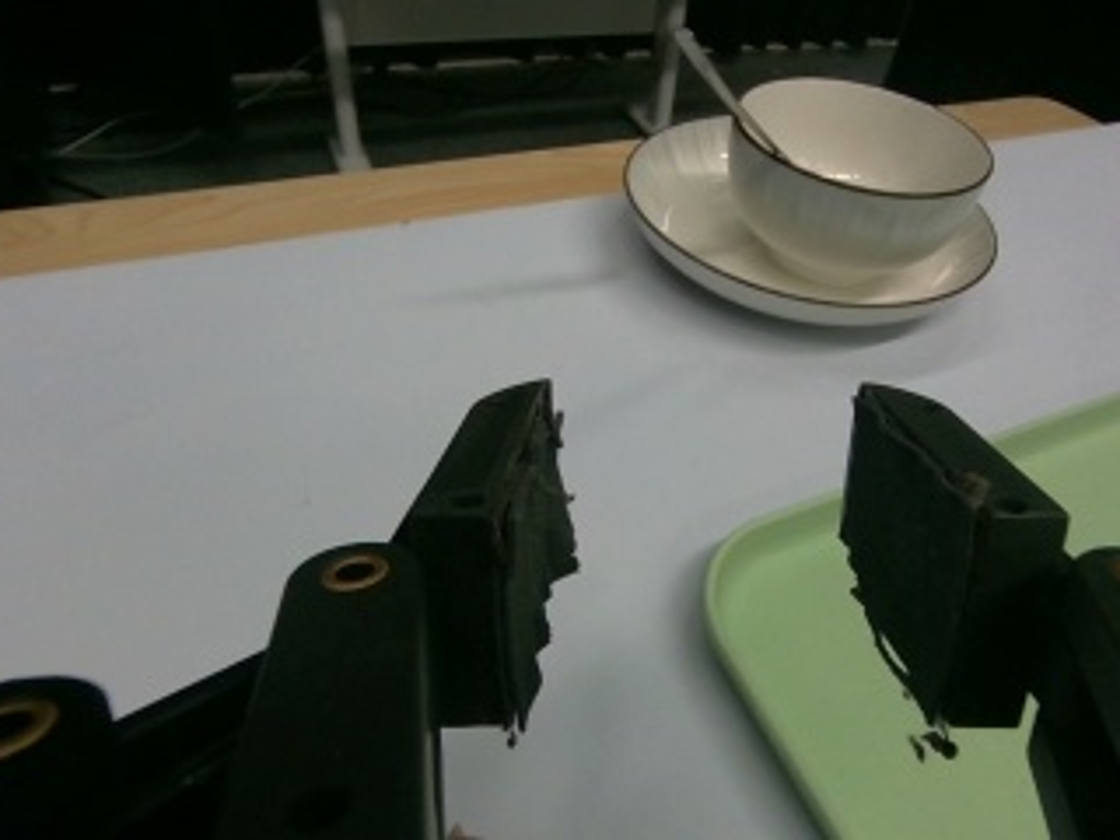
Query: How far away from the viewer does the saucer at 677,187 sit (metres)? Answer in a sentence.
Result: Relative to the camera, the saucer at 677,187 sits at a depth of 0.403 metres.
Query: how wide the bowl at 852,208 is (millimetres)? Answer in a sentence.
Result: The breadth of the bowl at 852,208 is about 104 millimetres.
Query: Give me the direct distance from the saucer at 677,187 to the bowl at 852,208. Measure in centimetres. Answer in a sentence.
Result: The segment joining the saucer at 677,187 and the bowl at 852,208 has a length of 12.7 centimetres.
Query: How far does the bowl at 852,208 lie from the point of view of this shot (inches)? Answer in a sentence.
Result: From the viewpoint of this photo, the bowl at 852,208 is 11.8 inches away.
